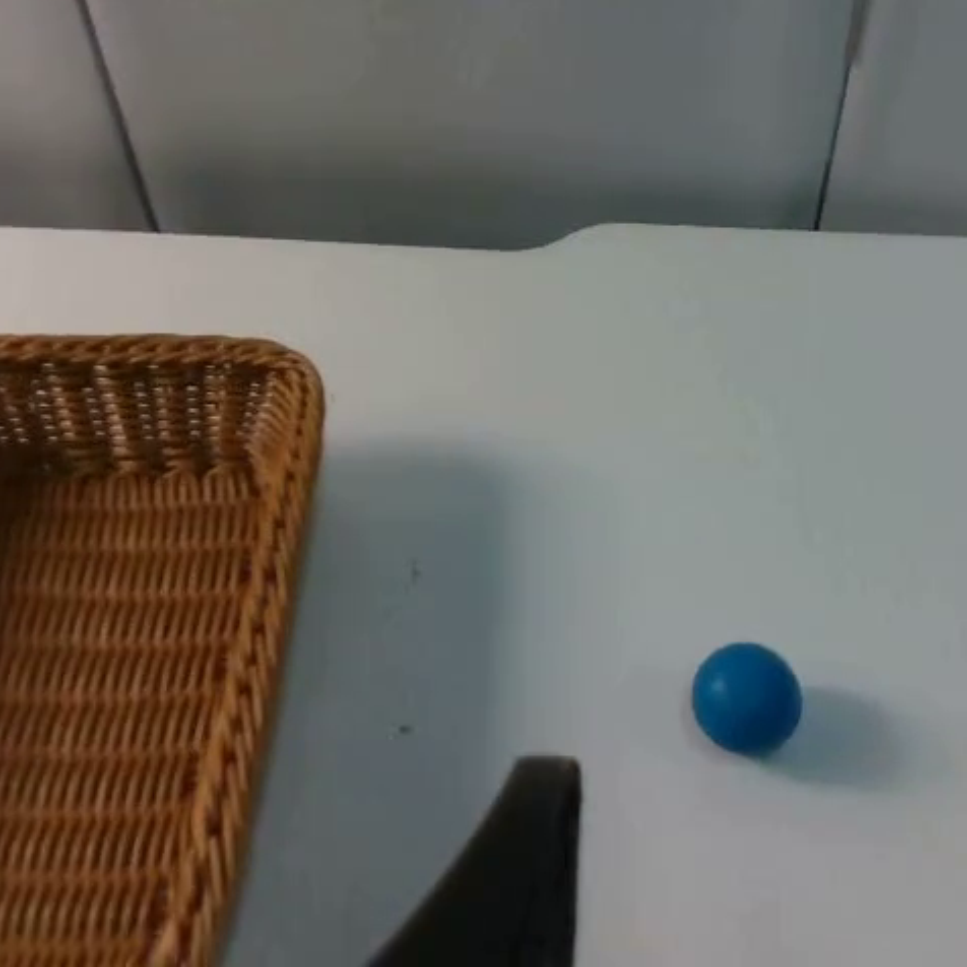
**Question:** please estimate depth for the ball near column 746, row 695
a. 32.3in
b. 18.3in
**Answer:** b.

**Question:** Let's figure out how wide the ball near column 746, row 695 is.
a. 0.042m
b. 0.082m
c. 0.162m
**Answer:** a.

